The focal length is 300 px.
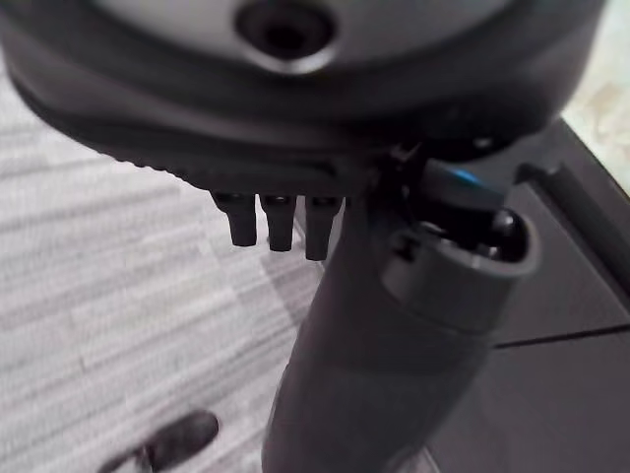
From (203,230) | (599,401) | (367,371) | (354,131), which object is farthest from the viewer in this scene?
(203,230)

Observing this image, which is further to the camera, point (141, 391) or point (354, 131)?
point (141, 391)

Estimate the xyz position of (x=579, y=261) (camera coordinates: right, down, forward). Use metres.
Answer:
(0.204, 0.010, 0.231)

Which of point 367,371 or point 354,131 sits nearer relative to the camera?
point 354,131

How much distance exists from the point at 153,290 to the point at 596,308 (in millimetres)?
728

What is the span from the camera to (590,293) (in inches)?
9.19

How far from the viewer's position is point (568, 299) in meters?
0.249

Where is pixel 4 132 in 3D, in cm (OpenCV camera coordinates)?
(-72.4, -27.0, 68.1)

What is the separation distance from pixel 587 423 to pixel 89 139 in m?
0.421

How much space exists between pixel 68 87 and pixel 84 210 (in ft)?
2.596

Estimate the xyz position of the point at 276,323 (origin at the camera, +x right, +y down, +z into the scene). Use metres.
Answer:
(-0.097, 0.185, 0.730)

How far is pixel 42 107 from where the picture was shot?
0.208 ft

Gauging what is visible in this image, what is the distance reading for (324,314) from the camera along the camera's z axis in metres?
0.077

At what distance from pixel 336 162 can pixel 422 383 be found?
54mm

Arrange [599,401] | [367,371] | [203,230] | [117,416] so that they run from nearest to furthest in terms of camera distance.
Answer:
1. [367,371]
2. [599,401]
3. [117,416]
4. [203,230]

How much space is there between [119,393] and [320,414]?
2.183ft

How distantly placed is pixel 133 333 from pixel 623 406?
0.743 m

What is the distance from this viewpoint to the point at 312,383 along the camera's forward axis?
0.086 metres

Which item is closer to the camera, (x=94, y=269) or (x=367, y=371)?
(x=367, y=371)

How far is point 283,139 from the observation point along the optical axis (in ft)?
0.172

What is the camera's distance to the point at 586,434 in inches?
11.24

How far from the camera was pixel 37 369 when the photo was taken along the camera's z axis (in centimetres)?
55.3

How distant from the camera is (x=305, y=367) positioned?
0.087m
